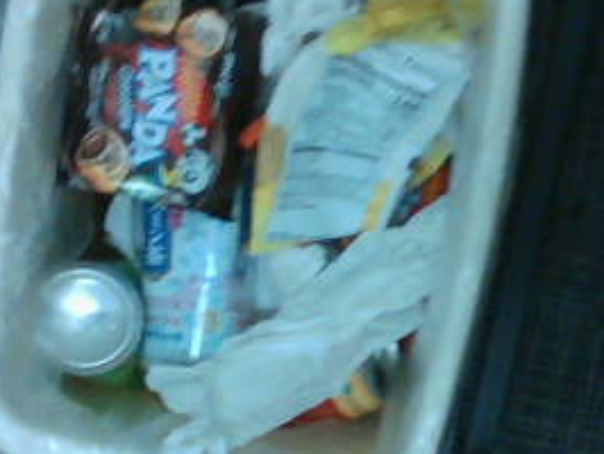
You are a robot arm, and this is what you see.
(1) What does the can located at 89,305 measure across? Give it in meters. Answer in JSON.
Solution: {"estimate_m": 0.050}
